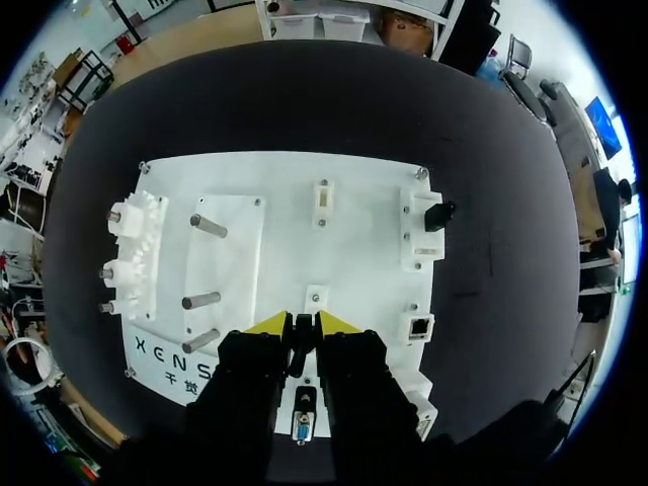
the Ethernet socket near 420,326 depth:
132 millimeters
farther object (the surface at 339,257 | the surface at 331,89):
the surface at 331,89
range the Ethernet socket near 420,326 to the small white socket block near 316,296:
82 millimeters
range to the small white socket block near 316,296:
154 millimeters
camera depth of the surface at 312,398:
118 millimeters
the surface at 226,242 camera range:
155 millimeters
